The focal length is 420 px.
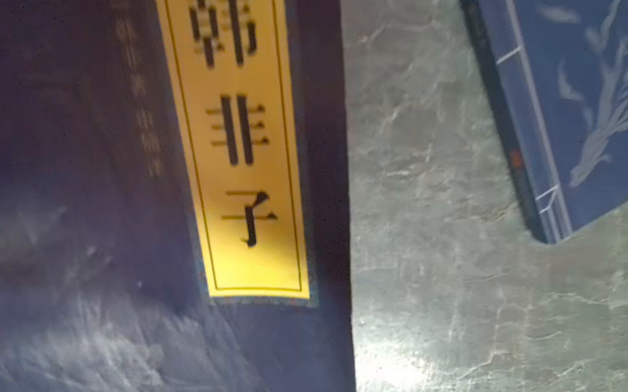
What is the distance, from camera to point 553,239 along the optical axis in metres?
0.166

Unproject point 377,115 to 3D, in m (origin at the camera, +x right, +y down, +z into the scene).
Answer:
(0.021, -0.025, 0.150)

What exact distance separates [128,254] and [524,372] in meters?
0.177

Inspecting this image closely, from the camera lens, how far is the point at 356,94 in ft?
0.483

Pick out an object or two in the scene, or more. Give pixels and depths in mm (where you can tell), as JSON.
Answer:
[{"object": "yellow label", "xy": [226, 84]}, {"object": "book", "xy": [57, 189], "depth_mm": 118}]

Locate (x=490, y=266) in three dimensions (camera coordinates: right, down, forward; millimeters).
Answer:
(71, 28, 176)

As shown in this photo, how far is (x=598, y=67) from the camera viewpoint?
15.3 cm

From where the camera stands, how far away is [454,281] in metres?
0.174

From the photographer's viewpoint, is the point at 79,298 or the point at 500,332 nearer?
the point at 79,298

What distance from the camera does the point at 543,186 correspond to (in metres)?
0.160

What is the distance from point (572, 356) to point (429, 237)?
0.324 feet

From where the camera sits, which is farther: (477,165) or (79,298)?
(477,165)

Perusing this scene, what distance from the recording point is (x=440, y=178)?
0.531 ft

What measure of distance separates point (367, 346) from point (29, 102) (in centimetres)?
14.0

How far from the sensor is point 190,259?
12.7cm

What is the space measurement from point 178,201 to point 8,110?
0.049 meters

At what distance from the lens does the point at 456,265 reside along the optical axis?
6.77 inches

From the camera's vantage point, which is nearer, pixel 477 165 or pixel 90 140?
pixel 90 140
